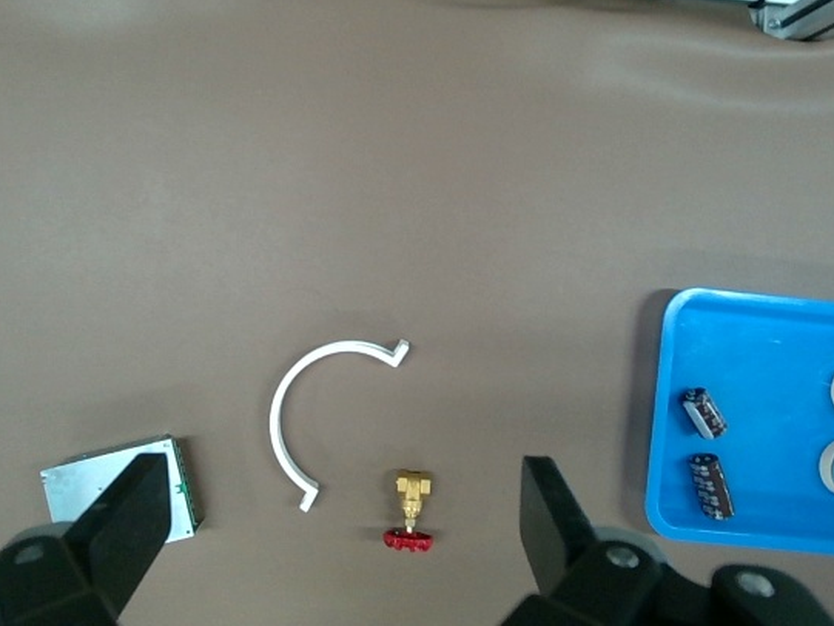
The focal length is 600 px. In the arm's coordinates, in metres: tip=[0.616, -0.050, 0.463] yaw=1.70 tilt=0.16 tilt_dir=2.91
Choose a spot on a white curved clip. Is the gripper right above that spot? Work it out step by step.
White curved clip: pixel (344, 347)
Going straight down, the gripper lands at: (349, 351)
Offset right in the picture: about -0.006 m
Offset up in the picture: about 0.004 m
Picture right, in the arm's axes = (cos(yaw), sin(yaw)) = (cos(1.70), sin(1.70)) = (-0.129, 0.992)
Picture up, in the arm's axes = (-sin(yaw), cos(yaw)) = (-0.992, -0.129)
Move = offset right * picture right + offset up * picture up = -0.006 * (-0.129, 0.992) + 0.004 * (-0.992, -0.129) = (-0.003, -0.006) m
Target = tip + move = (0.616, -0.050) + (-0.003, -0.006) = (0.613, -0.056) m
Distance to move = sqrt((-0.003)^2 + (-0.006)^2) = 0.007 m
Lined up (within 0.02 m)? 0.007 < 0.02, so yes
